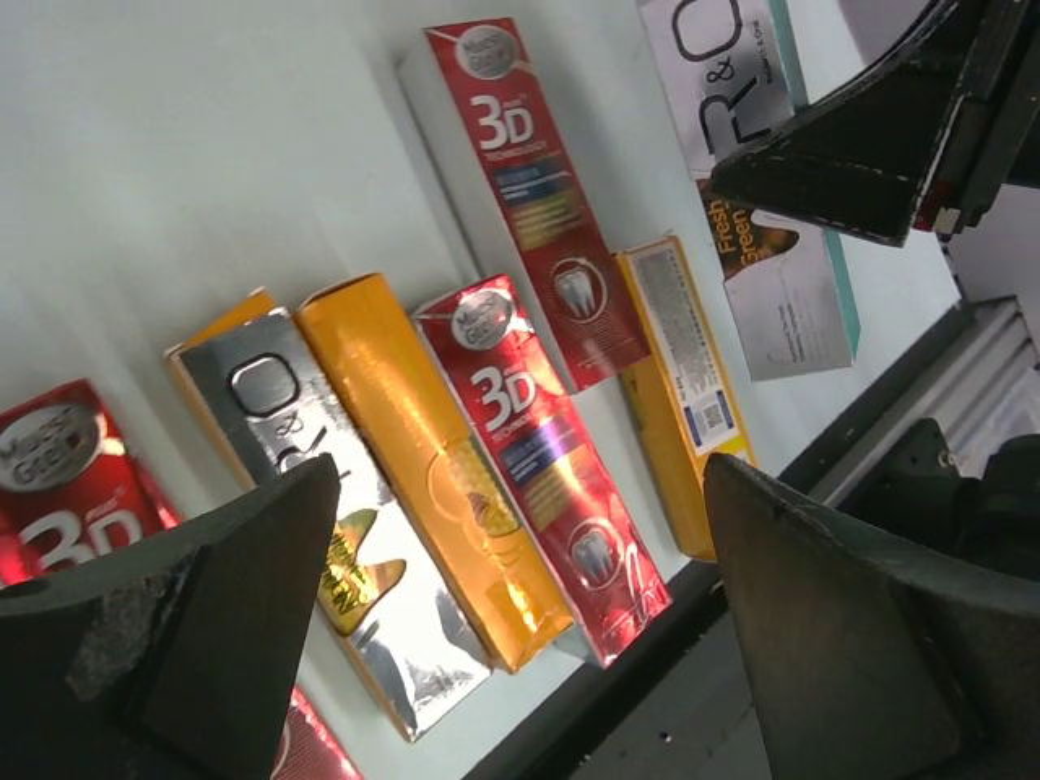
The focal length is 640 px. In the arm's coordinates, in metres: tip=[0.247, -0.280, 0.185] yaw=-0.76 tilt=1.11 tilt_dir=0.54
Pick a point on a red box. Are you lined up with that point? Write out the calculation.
Red box: at (481, 340)
Where the gripper would land if lowered vertically: (369, 484)
Error right in the image ≈ 0.053 m
Error up in the image ≈ 0.068 m
Image right, in the arm's axes = (cos(yaw), sin(yaw)) = (cos(-0.76), sin(-0.76)) = (0.725, -0.689)
Image up, in the arm's axes = (-sin(yaw), cos(yaw)) = (0.689, 0.725)
Move = error right × image right + error up × image up = 0.053 × (0.725, -0.689) + 0.068 × (0.689, 0.725) = (0.085, 0.013) m
New position = tip + move = (0.247, -0.280) + (0.085, 0.013) = (0.332, -0.267) m
Distance to move = √(0.085² + 0.013²) = 0.086 m
Lined up (within 0.02 m)? 0.086 ≥ 0.02, so no
